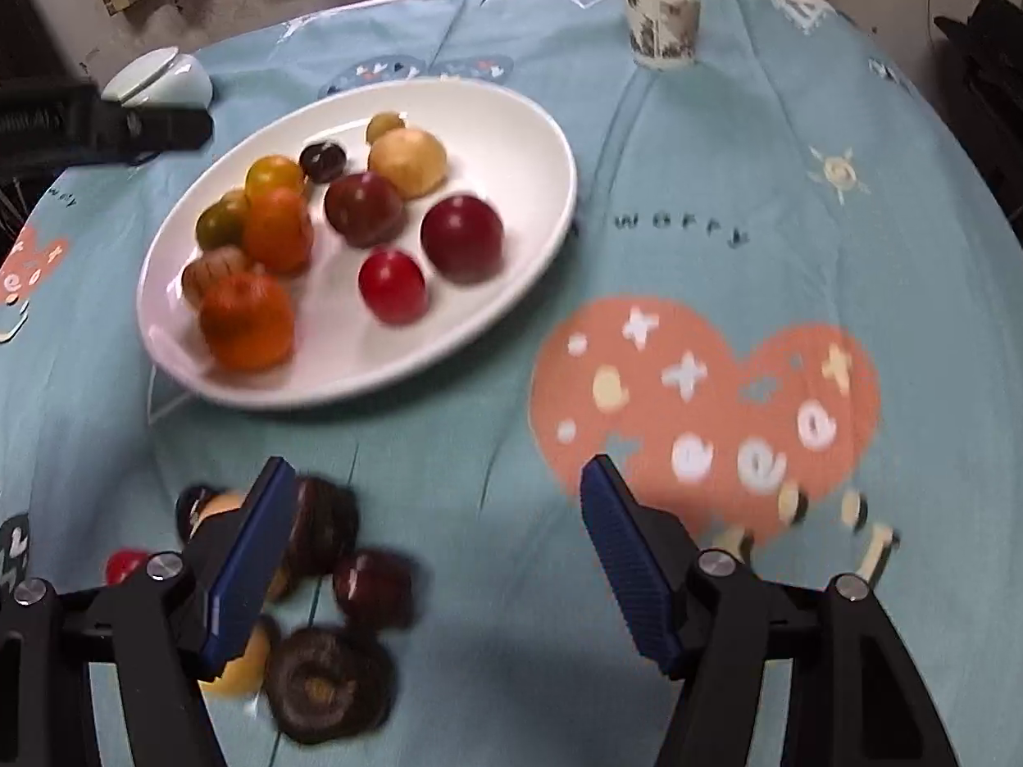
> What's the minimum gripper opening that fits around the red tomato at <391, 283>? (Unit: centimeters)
2.8 centimeters
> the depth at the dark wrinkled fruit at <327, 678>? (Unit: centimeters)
14.0 centimeters
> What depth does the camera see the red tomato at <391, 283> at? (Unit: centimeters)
21.2 centimeters
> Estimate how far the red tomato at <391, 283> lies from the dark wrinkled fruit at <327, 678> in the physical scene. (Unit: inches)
6.2 inches
